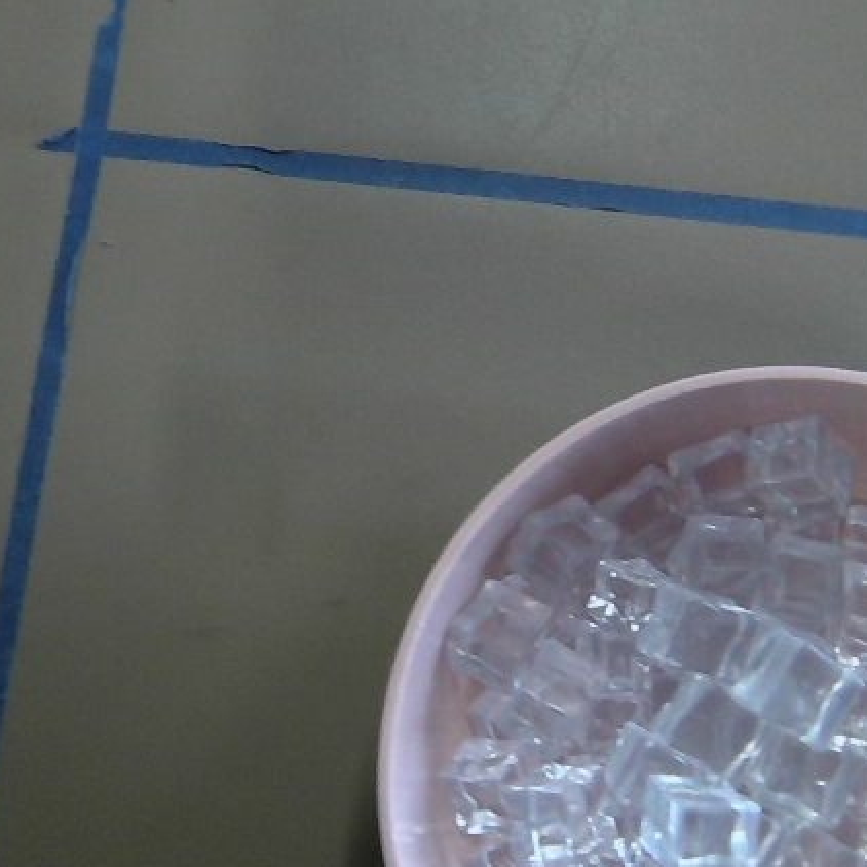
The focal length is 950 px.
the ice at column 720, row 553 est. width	2.6 centimetres.
